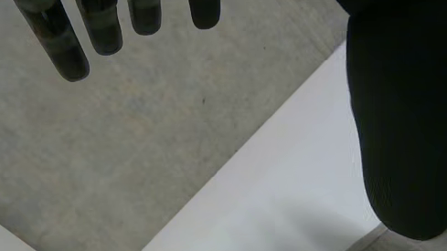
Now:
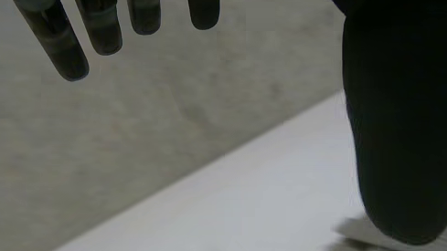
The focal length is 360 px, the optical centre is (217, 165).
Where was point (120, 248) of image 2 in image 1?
[281, 156]
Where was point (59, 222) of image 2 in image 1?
[198, 157]
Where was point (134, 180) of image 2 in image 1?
[260, 90]
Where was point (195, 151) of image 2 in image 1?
[317, 37]
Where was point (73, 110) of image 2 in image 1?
[175, 31]
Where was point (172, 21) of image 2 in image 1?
out of view
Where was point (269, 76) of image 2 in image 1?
out of view
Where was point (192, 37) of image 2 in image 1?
out of view
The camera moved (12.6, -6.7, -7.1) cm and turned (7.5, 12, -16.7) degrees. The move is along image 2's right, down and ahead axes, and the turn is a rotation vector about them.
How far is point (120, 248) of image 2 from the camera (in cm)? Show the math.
Same point in image 1: (281, 156)
Lens distortion: small
Without the rotation = (281, 156) rotated by (-7.5, -12, 16.7) degrees = (199, 210)
Parallax in x = 199 - 120 = 79 px
Pixels from centre = 199 - 217 = -18 px
Depth = (focal length * move right - pixels from centre * move ahead) / parallax = (360 * 12.6 - (-18) * (-7.1)) / 79 = (4536 - 127.8) / 79 = 4408.2 / 79 = 55.8 cm
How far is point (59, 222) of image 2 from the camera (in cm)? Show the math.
Same point in image 1: (198, 157)
Lens distortion: small
Without the rotation = (198, 157) rotated by (-7.5, -12, 16.7) degrees = (117, 188)
Parallax in x = 117 - 59 = 58 px
Pixels from centre = 117 - 217 = -100 px
Depth = (focal length * move right - pixels from centre * move ahead) / parallax = (360 * 12.6 - (-100) * (-7.1)) / 58 = (4536 - 710) / 58 = 3826 / 58 = 66.0 cm
